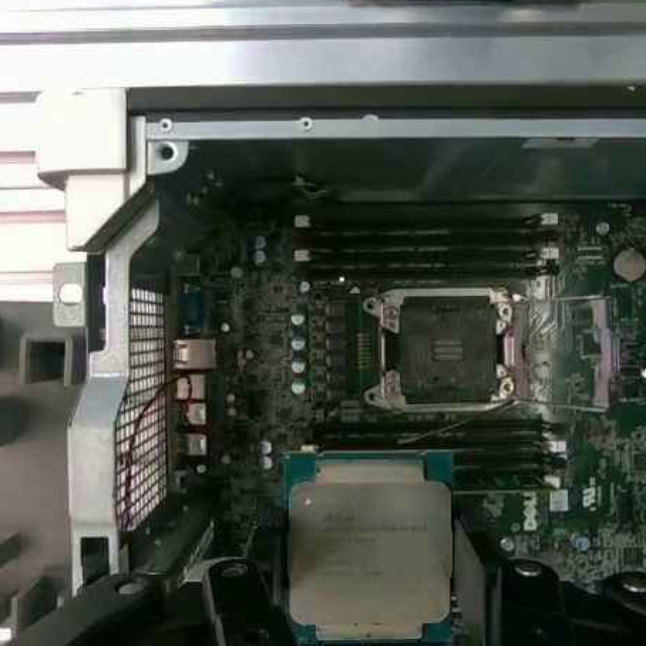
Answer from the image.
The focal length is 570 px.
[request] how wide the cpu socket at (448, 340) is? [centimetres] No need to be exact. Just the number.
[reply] 9
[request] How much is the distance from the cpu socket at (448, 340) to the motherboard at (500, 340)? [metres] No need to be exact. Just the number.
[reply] 0.03
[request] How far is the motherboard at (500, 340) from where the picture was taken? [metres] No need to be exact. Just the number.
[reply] 0.35
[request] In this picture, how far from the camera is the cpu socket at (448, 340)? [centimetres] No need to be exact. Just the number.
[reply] 35
